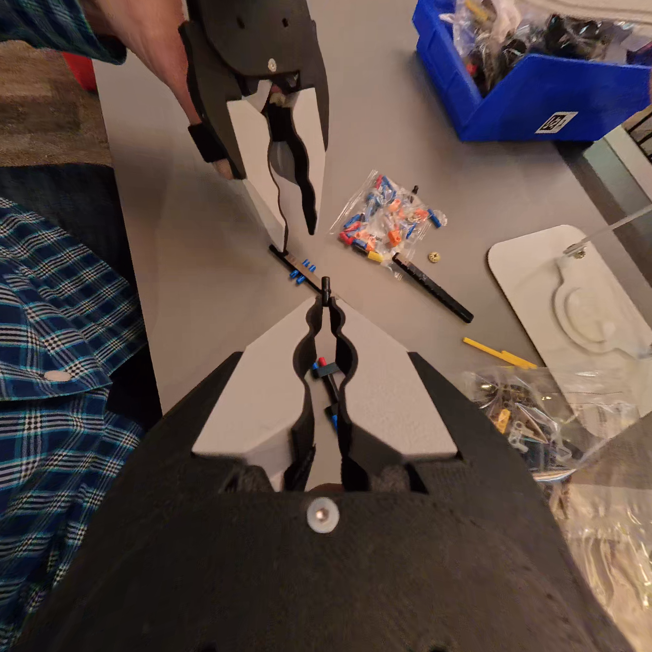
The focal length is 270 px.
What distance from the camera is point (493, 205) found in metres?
0.34

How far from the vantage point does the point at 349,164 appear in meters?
0.32

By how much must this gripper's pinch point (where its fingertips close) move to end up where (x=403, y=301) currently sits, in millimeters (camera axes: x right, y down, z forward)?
(78, -10, 122)

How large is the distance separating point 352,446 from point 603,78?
0.51m

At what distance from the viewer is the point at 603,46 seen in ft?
0.98

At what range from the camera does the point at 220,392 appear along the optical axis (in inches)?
3.08

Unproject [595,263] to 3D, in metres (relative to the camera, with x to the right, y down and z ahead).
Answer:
(0.335, -0.078, 0.340)

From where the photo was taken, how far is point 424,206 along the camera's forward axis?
315mm

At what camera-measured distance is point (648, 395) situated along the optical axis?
0.961 feet

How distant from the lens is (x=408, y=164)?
33.5 centimetres

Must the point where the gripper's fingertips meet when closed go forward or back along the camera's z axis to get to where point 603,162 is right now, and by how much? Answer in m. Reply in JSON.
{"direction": "forward", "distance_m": 0.269}

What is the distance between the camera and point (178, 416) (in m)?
0.07

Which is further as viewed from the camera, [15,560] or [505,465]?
[15,560]

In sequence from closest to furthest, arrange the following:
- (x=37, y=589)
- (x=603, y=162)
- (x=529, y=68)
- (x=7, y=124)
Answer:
(x=37, y=589), (x=529, y=68), (x=603, y=162), (x=7, y=124)

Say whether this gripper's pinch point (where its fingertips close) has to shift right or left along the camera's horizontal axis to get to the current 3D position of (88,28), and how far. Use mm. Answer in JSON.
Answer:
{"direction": "left", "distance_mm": 147}

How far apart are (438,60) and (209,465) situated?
0.51m

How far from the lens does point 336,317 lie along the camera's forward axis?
12.0cm

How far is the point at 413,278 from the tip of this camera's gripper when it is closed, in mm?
164

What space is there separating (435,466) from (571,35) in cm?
45.6

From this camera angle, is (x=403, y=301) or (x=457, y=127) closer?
(x=403, y=301)

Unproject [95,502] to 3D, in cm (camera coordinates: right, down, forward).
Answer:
(-16.0, 12.3, 19.0)

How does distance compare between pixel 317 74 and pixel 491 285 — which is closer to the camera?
pixel 317 74

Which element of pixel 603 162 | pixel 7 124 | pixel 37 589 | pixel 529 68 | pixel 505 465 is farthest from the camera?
pixel 7 124

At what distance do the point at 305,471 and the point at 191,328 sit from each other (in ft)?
0.48

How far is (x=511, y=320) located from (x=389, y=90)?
1.128 feet

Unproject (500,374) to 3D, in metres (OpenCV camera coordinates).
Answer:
(0.169, 0.047, 0.265)

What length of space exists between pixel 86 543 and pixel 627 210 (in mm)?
625
